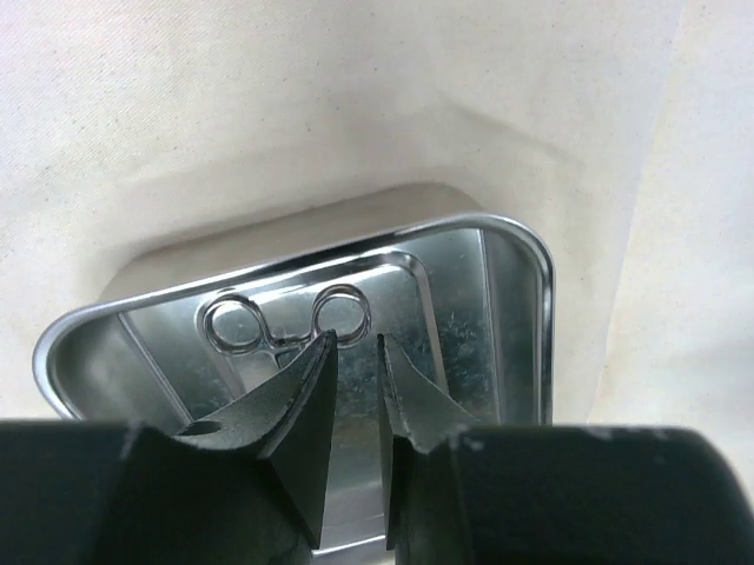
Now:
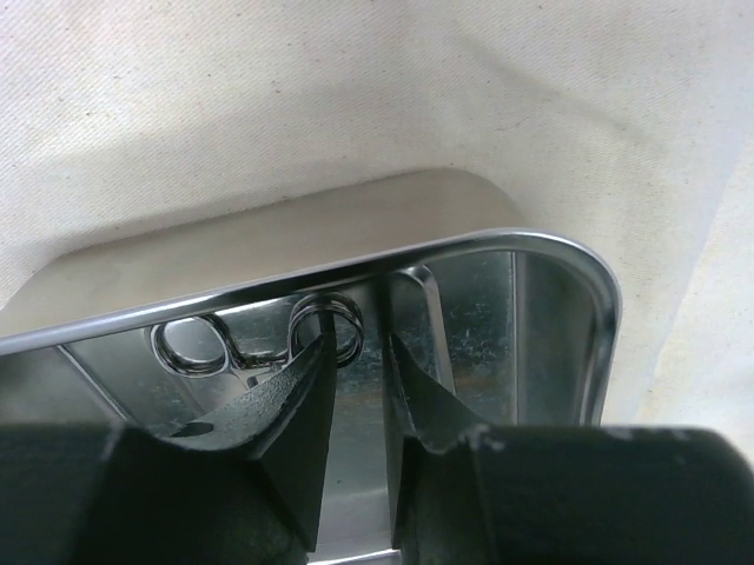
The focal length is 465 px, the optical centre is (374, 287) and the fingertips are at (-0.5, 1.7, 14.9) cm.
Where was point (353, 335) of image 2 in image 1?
[362, 318]
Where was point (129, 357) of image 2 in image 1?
[179, 337]
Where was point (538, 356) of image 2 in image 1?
[509, 331]
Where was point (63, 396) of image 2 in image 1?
[129, 370]
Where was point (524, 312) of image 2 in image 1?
[495, 295]
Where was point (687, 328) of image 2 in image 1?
[627, 309]
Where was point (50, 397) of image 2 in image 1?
[120, 370]
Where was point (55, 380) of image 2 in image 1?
[123, 355]
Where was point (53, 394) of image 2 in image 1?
[122, 368]
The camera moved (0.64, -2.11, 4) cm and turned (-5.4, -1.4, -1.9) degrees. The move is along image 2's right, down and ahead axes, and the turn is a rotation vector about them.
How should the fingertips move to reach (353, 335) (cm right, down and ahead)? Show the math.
In image 1: (362, 318)
Lens distortion: small
Corrected for the turn = (362, 318) rotated by (5.4, 1.4, 1.9) degrees = (373, 274)
Parallax in y = 274 − 335 = -61 px
Pixels from centre = 274 − 287 = -13 px
Depth = (focal length × move down − pixels from centre × move ahead) ÷ parallax = (465 × (-2.11) − (-13) × 4) ÷ (-61) = (-981.15 − (-52)) ÷ (-61) = -929.15 ÷ (-61) = 15.2 cm
Right of the camera = (x − centre x) × depth ÷ focal length = (353 − 374) × 15.2 ÷ 465 = -0.7 cm
Down from the camera = (y − centre y) × depth ÷ focal length = (335 − 287) × 15.2 ÷ 465 = 1.6 cm
From the fingertips = (right, down, depth) − fingertips = (-0.7, 1.6, 15.2) − (-0.5, 1.7, 14.9) = (-0.2, -0.1, 0.3) cm
Would the fingertips close on that exact spot? yes
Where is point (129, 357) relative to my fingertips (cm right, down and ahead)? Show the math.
In image 1: (179, 337)
Lens distortion: small
Corrected for the turn = (179, 337) rotated by (5.4, 1.4, 1.9) degrees = (192, 287)
Parallax in y = 287 − 357 = -70 px
Pixels from centre = 287 − 287 = 0 px
Depth = (focal length × move down − pixels from centre × move ahead) ÷ parallax = (465 × (-2.11) − 0 × 4) ÷ (-70) = (-981.15 − 0) ÷ (-70) = -981.15 ÷ (-70) = 14.0 cm
Right of the camera = (x − centre x) × depth ÷ focal length = (129 − 374) × 14.0 ÷ 465 = -7.4 cm
Down from the camera = (y − centre y) × depth ÷ focal length = (357 − 287) × 14.0 ÷ 465 = 2.1 cm
From the fingertips = (right, down, depth) − fingertips = (-7.4, 2.1, 14.0) − (-0.5, 1.7, 14.9) = (-6.9, 0.4, -0.9) cm
Would the fingertips close on that exact spot? no
